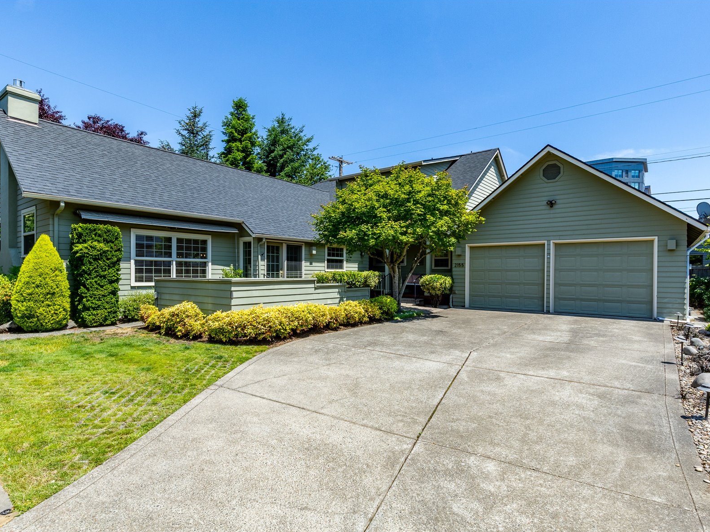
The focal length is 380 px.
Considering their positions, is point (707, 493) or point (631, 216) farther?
point (631, 216)

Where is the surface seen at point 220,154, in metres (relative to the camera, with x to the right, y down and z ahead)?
(-11.82, -9.67, 33.70)

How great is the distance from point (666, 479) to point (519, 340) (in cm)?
532

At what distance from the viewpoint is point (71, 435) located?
3391mm

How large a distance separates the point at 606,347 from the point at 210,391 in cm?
738

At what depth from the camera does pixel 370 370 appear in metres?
5.67

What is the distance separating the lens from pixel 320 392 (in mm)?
4729

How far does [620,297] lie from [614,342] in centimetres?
516

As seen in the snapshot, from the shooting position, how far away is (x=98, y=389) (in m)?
4.62

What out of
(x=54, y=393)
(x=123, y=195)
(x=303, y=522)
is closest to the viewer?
(x=303, y=522)

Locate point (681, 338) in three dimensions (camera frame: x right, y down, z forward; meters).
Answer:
(7.40, 1.68, 8.81)

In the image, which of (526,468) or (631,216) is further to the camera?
(631,216)

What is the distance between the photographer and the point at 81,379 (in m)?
5.00

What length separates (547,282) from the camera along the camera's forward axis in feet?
44.0

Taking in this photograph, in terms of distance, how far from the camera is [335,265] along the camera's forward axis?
17116 mm

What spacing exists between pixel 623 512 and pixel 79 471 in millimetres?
3934

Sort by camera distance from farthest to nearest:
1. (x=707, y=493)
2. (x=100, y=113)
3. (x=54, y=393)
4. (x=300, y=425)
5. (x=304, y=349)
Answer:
(x=100, y=113) > (x=304, y=349) > (x=54, y=393) > (x=300, y=425) > (x=707, y=493)

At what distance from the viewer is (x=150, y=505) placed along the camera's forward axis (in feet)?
8.04

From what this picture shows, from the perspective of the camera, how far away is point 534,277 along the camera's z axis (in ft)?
45.0

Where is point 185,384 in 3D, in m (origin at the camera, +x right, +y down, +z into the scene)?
(-2.26, 1.58, 4.95)

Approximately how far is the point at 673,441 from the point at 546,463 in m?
1.46

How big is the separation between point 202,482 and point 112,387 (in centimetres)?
277

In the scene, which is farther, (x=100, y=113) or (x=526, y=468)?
(x=100, y=113)
